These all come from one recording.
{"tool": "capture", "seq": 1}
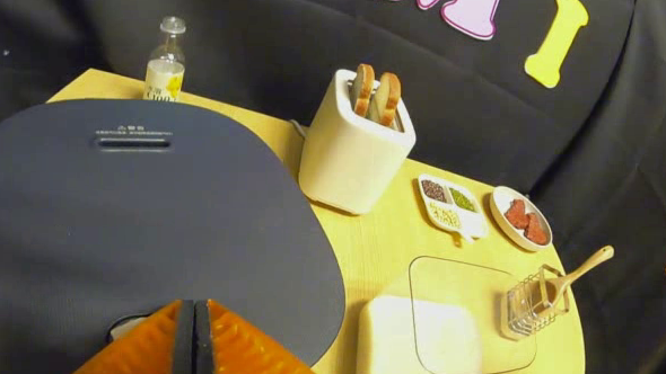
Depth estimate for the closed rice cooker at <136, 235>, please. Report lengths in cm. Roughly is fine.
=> 17 cm
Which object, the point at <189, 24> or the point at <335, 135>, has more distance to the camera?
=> the point at <189, 24>
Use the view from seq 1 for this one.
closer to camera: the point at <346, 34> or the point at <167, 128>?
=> the point at <167, 128>
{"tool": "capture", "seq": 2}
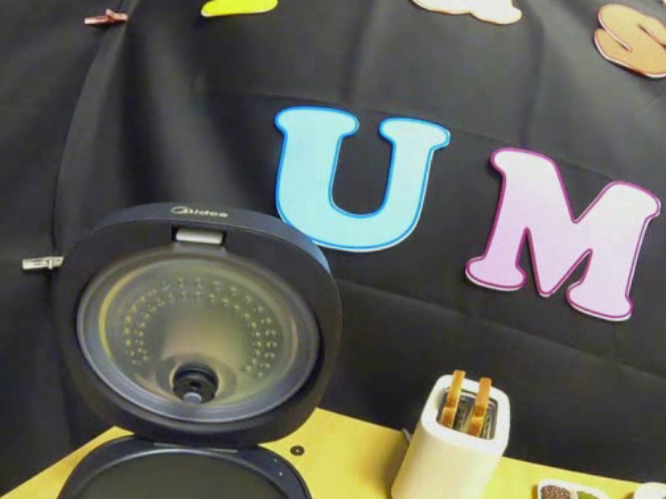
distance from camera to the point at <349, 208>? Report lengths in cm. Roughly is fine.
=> 81 cm
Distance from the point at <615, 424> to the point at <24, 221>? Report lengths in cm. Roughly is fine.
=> 135 cm
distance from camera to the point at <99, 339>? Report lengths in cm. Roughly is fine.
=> 31 cm
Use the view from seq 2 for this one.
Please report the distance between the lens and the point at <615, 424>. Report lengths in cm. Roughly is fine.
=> 67 cm
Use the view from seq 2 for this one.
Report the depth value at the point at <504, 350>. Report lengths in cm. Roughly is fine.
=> 73 cm
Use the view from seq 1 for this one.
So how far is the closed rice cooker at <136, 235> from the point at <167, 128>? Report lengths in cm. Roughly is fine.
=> 10 cm
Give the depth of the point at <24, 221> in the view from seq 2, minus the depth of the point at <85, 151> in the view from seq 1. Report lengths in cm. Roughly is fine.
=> 56 cm
